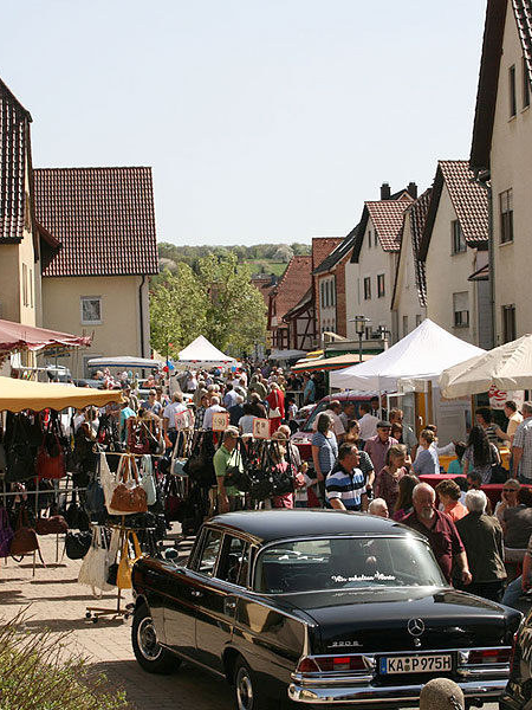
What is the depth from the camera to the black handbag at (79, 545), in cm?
1433.6
